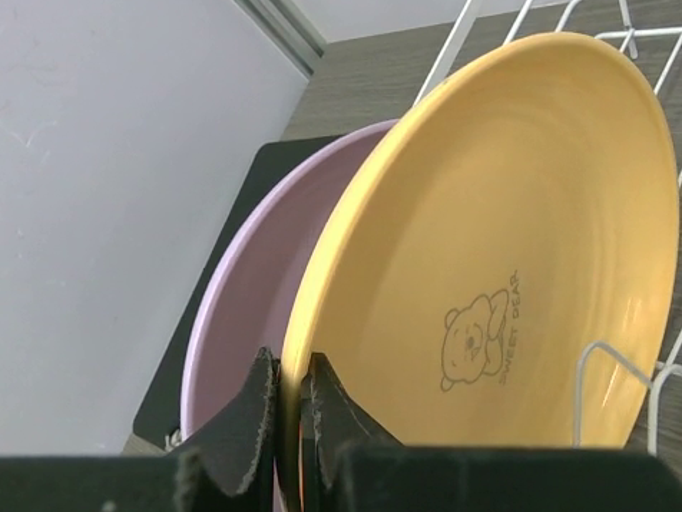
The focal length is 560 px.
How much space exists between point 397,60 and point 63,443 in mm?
452

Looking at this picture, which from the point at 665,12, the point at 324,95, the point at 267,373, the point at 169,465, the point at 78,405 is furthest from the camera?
the point at 324,95

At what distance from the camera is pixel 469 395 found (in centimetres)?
19.5

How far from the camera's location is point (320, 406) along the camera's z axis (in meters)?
0.10

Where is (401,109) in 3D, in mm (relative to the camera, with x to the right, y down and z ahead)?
(50, -120, 476)

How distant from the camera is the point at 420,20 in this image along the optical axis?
1.664ft

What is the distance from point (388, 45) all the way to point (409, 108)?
0.295ft

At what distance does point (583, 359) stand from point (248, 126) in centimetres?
42.7

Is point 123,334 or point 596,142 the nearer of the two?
point 596,142

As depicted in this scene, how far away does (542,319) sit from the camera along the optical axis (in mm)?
217

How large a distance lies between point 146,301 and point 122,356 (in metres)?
0.06

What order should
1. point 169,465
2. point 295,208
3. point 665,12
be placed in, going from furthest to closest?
point 665,12 → point 295,208 → point 169,465

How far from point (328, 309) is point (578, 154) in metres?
0.12

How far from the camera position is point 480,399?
0.20 meters

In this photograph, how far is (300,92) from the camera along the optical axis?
0.61m

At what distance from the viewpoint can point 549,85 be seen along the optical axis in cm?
18.0

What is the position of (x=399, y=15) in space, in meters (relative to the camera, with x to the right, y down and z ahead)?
(0.050, -0.211, 0.512)

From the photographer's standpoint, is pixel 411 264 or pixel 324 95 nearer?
pixel 411 264

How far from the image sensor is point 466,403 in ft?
0.64

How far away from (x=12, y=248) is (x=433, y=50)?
0.38 meters

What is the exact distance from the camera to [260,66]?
1.877ft

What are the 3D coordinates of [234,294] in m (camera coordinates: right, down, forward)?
(-0.037, 0.014, 0.194)

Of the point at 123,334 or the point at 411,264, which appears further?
the point at 123,334
